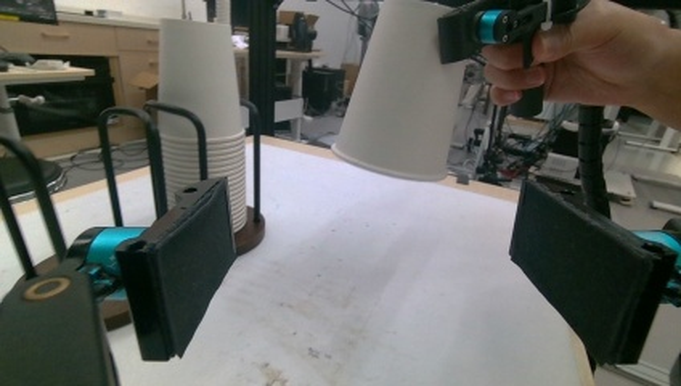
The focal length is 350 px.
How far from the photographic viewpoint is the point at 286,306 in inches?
10.52

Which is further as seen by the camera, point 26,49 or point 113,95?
point 113,95

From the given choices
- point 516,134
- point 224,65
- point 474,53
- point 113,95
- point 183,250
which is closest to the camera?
point 183,250

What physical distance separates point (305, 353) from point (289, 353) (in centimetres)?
1.0

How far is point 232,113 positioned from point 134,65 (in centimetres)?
284.2

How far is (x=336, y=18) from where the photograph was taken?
4.33 metres

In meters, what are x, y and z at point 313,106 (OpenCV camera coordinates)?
(-0.300, -0.961, 3.903)

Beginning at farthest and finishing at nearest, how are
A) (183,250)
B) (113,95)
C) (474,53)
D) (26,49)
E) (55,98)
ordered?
(113,95) → (55,98) → (26,49) → (474,53) → (183,250)

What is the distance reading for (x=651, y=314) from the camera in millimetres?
62

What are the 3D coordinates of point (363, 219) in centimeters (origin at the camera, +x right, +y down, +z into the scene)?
(2.7, 3.1, 41.4)

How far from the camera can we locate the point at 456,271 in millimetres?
332

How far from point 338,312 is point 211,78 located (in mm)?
210

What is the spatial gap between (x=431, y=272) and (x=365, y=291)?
0.07m

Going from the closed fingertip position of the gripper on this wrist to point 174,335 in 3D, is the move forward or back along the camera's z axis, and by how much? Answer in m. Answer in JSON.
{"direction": "back", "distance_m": 0.047}

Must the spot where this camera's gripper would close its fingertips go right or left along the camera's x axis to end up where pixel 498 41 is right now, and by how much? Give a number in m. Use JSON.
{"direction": "right", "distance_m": 0.067}

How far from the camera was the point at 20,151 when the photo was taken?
17.6cm

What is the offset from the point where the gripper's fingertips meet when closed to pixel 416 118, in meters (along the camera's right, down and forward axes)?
(0.034, -0.050, 0.086)

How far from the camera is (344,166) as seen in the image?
58.9 centimetres

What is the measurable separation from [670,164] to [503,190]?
397.4cm

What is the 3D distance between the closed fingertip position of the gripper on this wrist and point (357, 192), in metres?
0.38

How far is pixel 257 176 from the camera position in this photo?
1.125ft

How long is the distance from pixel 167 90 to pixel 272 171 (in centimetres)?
26.2

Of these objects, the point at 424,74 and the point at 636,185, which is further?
the point at 636,185

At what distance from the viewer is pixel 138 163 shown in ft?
7.51

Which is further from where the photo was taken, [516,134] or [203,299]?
[516,134]

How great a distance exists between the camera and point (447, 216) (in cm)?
44.2

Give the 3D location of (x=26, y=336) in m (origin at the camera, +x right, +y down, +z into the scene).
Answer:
(-0.044, 0.020, 0.048)
